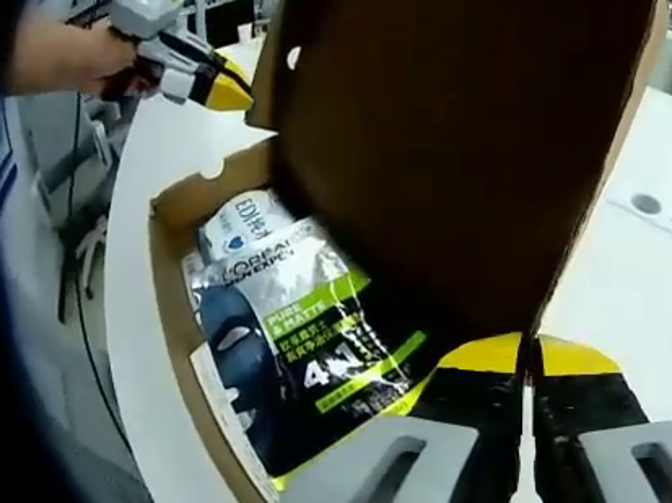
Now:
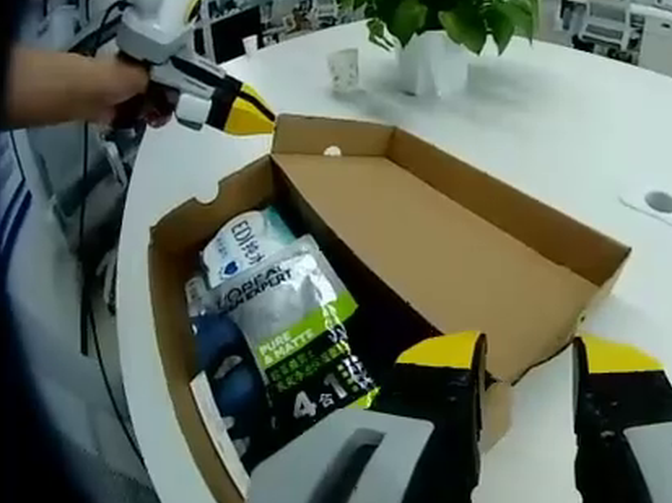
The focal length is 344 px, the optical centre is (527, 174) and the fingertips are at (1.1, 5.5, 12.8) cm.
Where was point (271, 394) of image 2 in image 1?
[280, 364]
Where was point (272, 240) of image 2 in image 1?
[279, 217]
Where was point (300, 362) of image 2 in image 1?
[311, 332]
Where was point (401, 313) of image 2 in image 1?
[415, 286]
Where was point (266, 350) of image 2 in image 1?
[275, 321]
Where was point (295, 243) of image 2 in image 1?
[302, 221]
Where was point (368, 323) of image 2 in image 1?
[381, 296]
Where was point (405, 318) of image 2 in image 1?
[420, 291]
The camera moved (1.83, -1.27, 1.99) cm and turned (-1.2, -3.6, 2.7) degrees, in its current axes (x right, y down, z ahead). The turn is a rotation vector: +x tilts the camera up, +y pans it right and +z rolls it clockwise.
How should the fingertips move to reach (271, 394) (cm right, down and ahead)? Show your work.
Match in image 1: (280, 364)
Lens distortion: too large to triangulate
Depth by eye ≈ 11.3 cm
Right of the camera ≈ -13.3 cm
Down from the camera ≈ 11.4 cm
From the fingertips = (right, down, depth) − fingertips = (-13.3, 11.4, 11.3) − (1.1, 5.5, 12.8) = (-14.4, 5.9, -1.5) cm
Between the fingers? no
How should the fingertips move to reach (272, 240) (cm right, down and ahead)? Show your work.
Match in image 1: (279, 217)
Lens distortion: too large to triangulate
Depth by eye ≈ 21.1 cm
Right of the camera ≈ -19.9 cm
Down from the camera ≈ 5.1 cm
From the fingertips = (right, down, depth) − fingertips = (-19.9, 5.1, 21.1) − (1.1, 5.5, 12.8) = (-21.0, -0.4, 8.3) cm
Between the fingers? no
